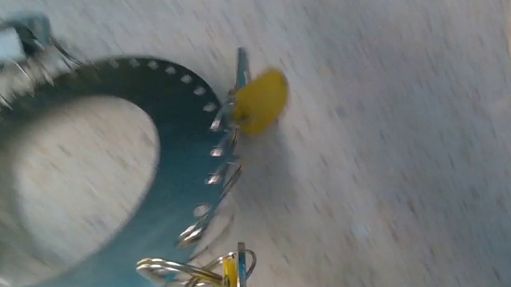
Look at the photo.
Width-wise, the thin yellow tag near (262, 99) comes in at 2.3 centimetres.
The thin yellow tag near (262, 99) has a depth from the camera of 19.3 centimetres.
